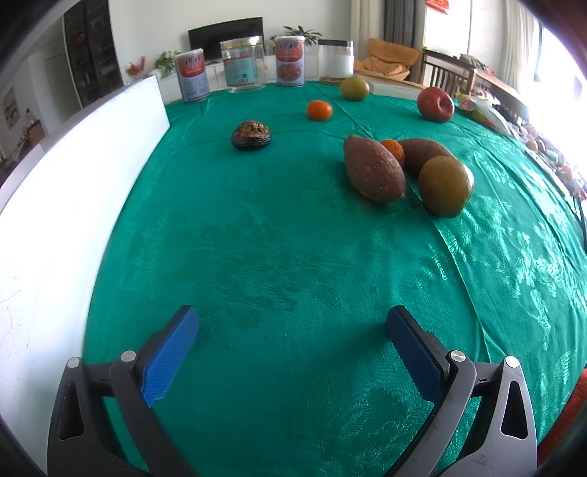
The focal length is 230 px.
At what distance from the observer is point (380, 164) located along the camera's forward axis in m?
0.14

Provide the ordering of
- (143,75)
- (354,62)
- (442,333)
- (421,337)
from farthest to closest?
1. (143,75)
2. (354,62)
3. (442,333)
4. (421,337)

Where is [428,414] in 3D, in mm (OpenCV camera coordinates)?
(71, 88, 74)

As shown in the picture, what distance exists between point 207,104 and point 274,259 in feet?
1.25

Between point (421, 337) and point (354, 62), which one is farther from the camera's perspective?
point (354, 62)

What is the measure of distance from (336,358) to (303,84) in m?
0.51

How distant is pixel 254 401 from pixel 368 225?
0.431 feet

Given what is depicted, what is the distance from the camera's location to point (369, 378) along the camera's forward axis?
0.303 ft

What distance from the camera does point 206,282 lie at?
129 mm

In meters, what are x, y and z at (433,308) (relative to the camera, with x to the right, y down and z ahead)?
(0.085, 0.039, 0.112)

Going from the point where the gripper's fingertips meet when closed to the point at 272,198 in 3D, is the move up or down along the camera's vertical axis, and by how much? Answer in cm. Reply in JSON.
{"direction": "up", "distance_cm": 6.9}

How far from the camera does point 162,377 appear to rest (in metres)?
0.07

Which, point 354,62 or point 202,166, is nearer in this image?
point 202,166

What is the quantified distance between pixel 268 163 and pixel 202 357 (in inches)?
6.78

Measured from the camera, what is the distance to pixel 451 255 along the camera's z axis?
13.3 cm

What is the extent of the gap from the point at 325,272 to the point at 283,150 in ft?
0.48

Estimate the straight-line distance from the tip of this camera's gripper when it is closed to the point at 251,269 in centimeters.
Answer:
3.0

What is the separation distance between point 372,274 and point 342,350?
49 millimetres

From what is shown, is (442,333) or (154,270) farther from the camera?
(154,270)

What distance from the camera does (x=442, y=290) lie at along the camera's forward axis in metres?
0.12

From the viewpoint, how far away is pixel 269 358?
10.2 cm

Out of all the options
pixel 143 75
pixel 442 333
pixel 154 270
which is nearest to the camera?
pixel 442 333

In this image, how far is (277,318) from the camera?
11.5 cm

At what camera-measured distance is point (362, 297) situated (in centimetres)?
12.0

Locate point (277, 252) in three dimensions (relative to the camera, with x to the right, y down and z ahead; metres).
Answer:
(-0.008, 0.006, 0.141)

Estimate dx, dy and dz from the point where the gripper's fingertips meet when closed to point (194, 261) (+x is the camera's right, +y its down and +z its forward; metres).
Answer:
(-0.063, -0.023, 0.009)

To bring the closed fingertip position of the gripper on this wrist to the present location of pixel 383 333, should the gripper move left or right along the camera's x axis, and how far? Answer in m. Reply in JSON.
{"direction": "right", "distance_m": 0.049}
